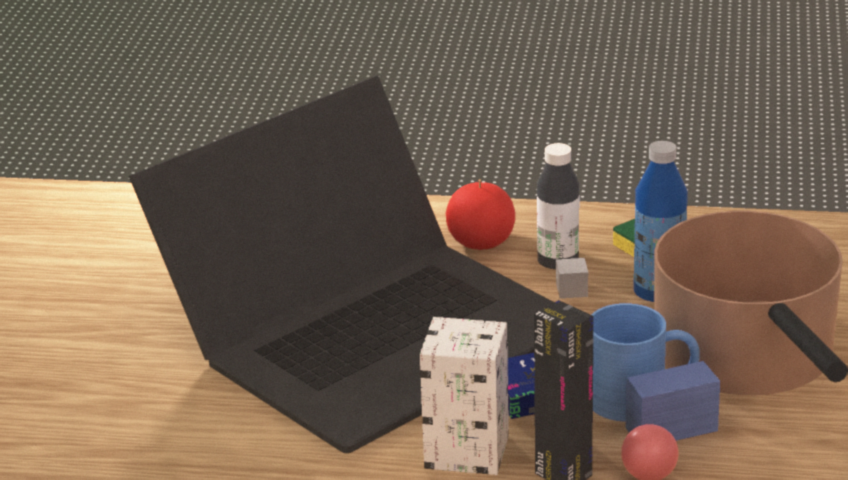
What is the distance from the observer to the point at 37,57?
4.693 metres

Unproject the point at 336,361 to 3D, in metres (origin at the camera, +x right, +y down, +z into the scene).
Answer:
(-0.095, 0.132, 2.313)

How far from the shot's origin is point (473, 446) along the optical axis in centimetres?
213.1

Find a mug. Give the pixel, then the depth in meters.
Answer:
[628,352], 2.176 meters

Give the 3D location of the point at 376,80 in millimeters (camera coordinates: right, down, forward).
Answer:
(-56, -188, 2510)

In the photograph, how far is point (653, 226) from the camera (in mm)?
2375

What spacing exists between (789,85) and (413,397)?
238.5cm

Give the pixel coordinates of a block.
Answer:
(675, 400)

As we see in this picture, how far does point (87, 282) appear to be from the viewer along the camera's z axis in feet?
8.210

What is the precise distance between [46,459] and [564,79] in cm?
248.3

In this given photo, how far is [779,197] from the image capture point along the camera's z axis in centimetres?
403.0

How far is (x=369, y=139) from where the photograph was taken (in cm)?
249.1

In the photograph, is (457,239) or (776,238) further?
(457,239)

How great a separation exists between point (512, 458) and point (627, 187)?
196.6 cm

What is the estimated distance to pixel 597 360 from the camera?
2.200 m

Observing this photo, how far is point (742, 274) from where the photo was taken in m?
2.401

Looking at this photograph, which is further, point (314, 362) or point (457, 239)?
point (457, 239)

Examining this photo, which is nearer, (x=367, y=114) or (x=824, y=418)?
(x=824, y=418)

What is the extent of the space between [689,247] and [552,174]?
18.6 cm
